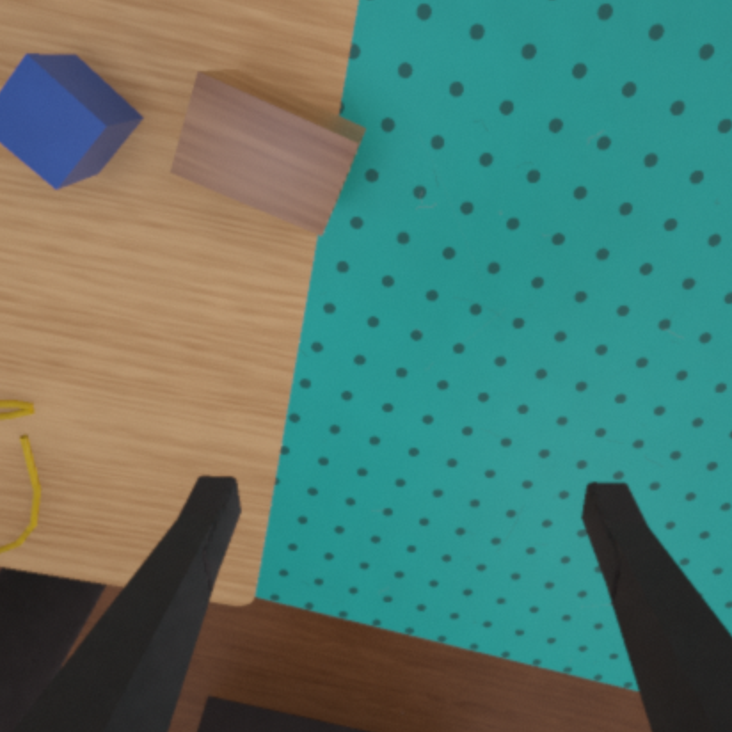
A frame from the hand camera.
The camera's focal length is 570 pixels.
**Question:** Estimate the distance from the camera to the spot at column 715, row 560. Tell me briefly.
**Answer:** I'd estimate 12.6 inches.

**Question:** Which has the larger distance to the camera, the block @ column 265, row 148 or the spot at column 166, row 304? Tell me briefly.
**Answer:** The spot at column 166, row 304, I'd say.

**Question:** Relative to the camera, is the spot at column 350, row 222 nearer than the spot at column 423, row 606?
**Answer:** Yes.

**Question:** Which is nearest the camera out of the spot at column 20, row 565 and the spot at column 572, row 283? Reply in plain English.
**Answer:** The spot at column 572, row 283, by the look of it.

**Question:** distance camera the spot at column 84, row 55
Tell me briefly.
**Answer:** Estimated at 8.3 inches.

